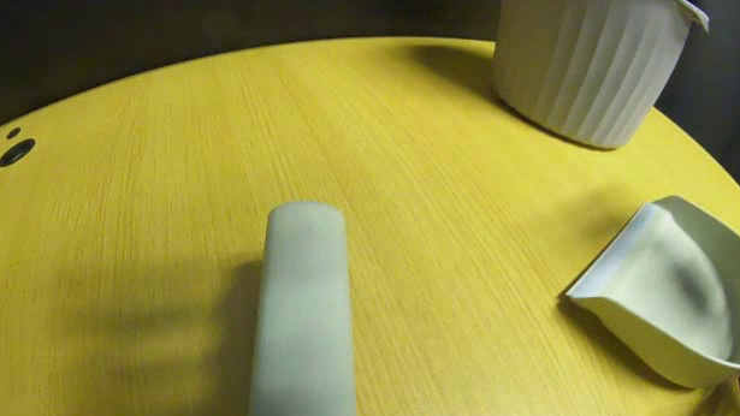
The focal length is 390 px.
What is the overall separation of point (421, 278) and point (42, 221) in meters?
0.27

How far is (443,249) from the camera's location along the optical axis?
0.711 feet

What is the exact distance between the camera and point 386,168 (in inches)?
10.39

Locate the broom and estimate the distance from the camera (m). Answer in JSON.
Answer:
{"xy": [300, 362], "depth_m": 0.109}

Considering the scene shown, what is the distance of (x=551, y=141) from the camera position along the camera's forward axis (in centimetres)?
32.5

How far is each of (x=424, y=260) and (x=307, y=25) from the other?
0.39 m

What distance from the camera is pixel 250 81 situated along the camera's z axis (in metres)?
0.36

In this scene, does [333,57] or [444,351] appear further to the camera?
[333,57]

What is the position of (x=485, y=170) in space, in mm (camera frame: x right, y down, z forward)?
(85, -35, 276)

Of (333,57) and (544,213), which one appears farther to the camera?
(333,57)

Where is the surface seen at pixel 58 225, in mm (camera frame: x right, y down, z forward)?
(-218, 0, 209)

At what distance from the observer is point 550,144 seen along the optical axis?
0.32 metres

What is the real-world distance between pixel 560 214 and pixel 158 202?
0.27m

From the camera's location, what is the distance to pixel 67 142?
0.935 feet

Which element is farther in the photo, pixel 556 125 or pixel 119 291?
pixel 556 125

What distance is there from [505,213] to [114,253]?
0.817ft

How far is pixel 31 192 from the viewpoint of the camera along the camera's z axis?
0.769 ft

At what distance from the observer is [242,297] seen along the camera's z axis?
182mm
